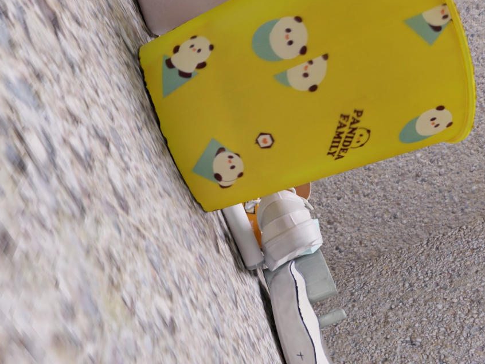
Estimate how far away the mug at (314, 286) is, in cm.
87.8
